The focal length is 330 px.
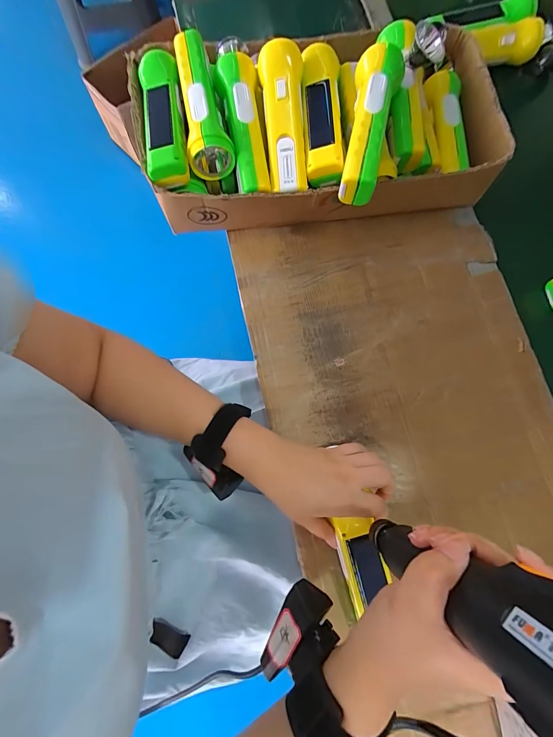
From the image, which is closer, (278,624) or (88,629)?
(88,629)

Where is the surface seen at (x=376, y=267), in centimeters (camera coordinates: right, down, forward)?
(13.0, -13.2, 43.5)

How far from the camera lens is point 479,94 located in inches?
16.52

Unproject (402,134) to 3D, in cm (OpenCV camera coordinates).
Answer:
(14.5, -26.9, 38.4)

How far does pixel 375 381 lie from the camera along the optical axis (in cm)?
39.8

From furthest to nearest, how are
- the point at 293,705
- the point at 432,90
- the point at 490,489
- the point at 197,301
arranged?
the point at 197,301 > the point at 432,90 > the point at 490,489 > the point at 293,705

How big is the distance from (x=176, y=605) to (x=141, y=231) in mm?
1760

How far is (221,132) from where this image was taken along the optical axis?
35.7 cm

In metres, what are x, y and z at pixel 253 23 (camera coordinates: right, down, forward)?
(-0.044, -0.656, 0.633)

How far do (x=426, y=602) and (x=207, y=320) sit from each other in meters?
1.894

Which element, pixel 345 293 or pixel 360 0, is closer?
pixel 345 293

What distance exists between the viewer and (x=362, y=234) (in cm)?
44.6

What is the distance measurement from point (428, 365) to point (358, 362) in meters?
0.085

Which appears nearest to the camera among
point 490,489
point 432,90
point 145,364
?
point 145,364

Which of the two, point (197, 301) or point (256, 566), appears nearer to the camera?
point (256, 566)

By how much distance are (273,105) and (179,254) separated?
1.466 m

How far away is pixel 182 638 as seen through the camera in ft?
1.241

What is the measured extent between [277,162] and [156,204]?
138.4 cm

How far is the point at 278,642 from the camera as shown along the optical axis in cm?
26.3

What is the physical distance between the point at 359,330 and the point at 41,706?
0.389m

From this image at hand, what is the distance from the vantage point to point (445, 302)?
0.425 metres

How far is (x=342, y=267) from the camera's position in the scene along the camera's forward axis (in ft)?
1.411

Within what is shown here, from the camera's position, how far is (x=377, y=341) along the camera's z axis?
41.0 centimetres
